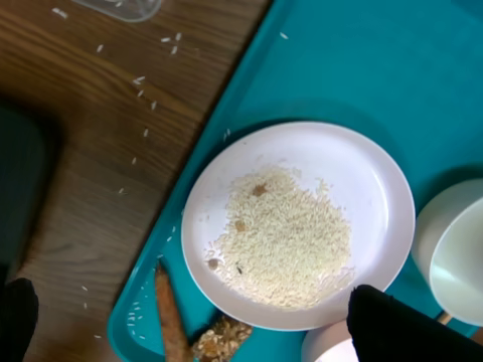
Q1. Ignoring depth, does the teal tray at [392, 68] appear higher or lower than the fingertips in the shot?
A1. higher

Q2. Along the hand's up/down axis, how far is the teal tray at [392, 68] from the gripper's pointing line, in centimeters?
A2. 4.1 centimetres up

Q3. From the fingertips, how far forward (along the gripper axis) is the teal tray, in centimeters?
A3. around 18.6 centimetres

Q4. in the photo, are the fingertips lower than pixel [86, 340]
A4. no

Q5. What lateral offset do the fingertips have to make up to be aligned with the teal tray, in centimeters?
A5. 15.0 centimetres to the right

